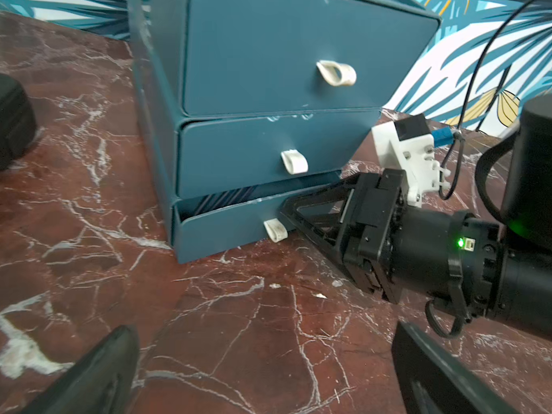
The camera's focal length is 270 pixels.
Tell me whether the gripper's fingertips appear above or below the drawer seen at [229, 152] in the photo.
Below

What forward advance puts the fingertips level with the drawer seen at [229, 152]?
12.1 centimetres

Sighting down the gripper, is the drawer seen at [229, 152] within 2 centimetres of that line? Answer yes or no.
No

